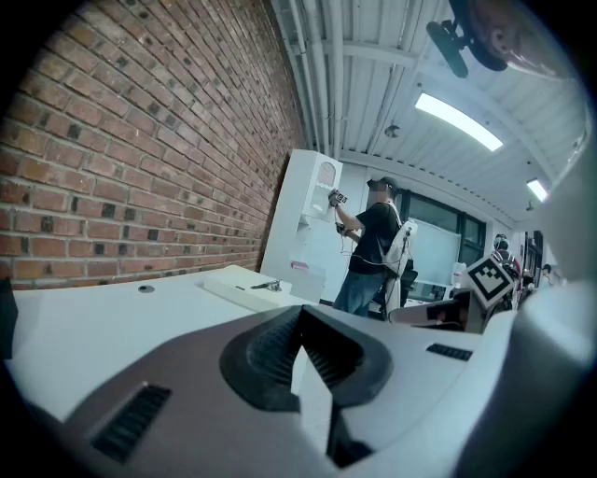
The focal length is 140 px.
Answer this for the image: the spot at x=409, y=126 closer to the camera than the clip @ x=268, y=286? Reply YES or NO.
NO.
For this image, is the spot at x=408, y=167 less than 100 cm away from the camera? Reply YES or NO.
NO.
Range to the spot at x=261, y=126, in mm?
That's 812 mm.
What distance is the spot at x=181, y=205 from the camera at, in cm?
About 48.5 cm from the camera.
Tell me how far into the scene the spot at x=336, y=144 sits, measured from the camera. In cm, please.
182.6 cm, roughly.
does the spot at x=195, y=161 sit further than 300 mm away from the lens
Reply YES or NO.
YES.
